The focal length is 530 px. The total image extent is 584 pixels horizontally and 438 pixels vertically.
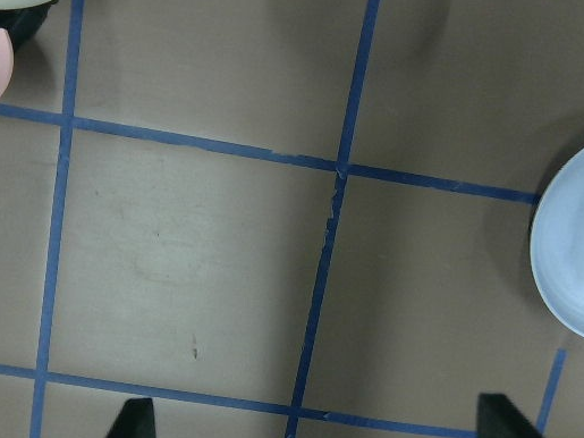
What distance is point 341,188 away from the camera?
470 millimetres

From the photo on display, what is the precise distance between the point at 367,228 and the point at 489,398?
34.0 centimetres

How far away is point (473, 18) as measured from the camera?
1.471 feet

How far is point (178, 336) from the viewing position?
487 millimetres

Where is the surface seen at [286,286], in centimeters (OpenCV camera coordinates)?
(-0.5, 6.2, 48.4)

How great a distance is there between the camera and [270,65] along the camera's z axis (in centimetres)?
44.5

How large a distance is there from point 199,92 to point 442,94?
0.21 meters

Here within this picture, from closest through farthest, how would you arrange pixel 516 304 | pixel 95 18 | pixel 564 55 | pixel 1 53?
pixel 1 53 < pixel 95 18 < pixel 564 55 < pixel 516 304

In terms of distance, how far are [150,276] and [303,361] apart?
16.4cm

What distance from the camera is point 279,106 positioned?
1.484ft

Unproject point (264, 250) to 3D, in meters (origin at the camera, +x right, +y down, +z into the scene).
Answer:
(-0.025, 0.028, 0.476)

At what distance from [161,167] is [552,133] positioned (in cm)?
34.5

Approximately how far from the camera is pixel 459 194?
478mm

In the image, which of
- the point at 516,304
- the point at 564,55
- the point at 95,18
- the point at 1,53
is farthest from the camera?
the point at 516,304

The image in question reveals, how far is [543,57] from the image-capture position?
0.46m

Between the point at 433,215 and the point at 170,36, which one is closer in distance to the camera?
the point at 170,36

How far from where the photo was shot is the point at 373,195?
18.62 inches

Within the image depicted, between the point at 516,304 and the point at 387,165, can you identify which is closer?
the point at 387,165

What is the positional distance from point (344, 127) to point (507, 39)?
15.6 cm

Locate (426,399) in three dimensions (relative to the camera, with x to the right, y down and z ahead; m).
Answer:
(0.131, 0.175, 0.516)

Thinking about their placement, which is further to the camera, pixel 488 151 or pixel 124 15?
pixel 488 151

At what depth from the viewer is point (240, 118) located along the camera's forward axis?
453mm

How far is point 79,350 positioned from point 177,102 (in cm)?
24.6
